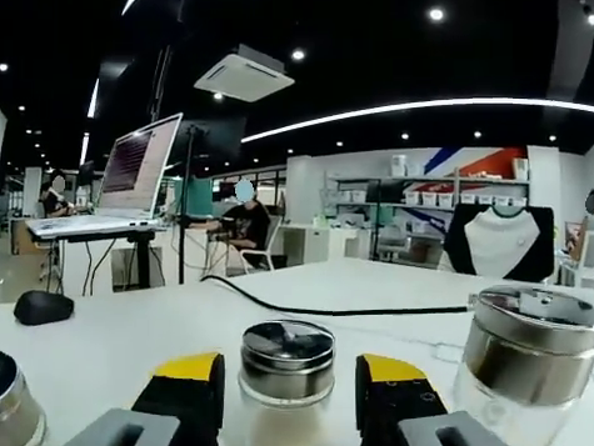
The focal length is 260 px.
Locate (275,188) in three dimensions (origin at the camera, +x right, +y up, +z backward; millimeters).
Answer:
(-440, 731, -5475)

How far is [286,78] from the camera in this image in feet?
8.895

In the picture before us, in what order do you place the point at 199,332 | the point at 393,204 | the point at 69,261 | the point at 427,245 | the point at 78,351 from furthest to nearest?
the point at 427,245, the point at 393,204, the point at 69,261, the point at 199,332, the point at 78,351

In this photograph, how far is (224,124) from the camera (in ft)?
5.723

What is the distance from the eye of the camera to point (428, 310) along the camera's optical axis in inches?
10.70

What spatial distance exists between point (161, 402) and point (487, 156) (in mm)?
5316

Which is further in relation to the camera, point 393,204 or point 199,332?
point 393,204

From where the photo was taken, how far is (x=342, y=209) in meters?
5.448

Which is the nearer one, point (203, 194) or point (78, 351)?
point (78, 351)

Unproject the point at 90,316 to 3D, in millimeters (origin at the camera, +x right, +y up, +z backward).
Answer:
(-277, -122, -259)

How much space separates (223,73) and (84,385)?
3.096 meters

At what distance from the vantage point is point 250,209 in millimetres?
2458

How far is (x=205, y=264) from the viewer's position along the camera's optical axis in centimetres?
201.8

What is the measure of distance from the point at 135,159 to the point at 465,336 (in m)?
0.740

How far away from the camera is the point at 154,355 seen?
21.1 centimetres

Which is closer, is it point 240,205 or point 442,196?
point 240,205

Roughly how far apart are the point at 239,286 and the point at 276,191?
16.583 feet

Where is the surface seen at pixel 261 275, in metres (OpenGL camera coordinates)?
(-0.082, -0.123, -0.609)

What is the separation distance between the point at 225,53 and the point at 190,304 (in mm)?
2966

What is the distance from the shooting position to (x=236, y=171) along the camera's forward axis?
551.5cm

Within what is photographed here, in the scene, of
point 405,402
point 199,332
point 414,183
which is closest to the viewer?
point 405,402

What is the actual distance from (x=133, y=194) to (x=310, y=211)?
5062mm

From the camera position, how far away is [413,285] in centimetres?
57.9
